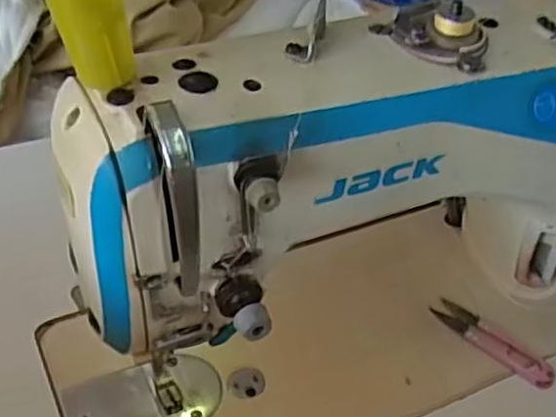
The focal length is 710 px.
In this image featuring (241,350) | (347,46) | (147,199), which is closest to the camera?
(147,199)

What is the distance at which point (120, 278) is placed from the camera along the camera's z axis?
0.348 m

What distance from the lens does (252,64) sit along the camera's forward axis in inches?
13.80

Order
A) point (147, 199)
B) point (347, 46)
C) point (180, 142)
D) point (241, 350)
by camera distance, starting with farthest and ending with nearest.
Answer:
point (241, 350) > point (347, 46) > point (147, 199) > point (180, 142)

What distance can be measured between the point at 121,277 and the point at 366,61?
0.520ft

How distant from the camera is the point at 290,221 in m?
0.362

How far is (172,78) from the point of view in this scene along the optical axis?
1.112ft

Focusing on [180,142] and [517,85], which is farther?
[517,85]

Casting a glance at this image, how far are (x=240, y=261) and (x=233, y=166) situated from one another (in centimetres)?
5.9

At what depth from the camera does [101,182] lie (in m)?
0.317

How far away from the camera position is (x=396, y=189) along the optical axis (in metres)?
0.382

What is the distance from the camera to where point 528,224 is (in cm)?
46.6

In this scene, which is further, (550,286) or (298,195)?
(550,286)

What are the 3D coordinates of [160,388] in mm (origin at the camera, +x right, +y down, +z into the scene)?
(-76, 117, 467)

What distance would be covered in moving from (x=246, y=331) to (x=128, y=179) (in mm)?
95

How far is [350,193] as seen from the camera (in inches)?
14.36

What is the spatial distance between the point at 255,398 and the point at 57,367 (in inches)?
5.24

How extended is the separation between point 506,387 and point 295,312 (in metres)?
0.160

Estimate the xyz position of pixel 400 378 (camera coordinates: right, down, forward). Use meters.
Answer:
(0.084, 0.116, 0.475)

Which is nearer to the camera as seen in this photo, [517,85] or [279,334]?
[517,85]

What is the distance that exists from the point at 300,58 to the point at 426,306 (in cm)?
24.6

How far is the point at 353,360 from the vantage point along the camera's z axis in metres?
0.488

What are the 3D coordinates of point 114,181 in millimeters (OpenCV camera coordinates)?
(-69, -11, 316)
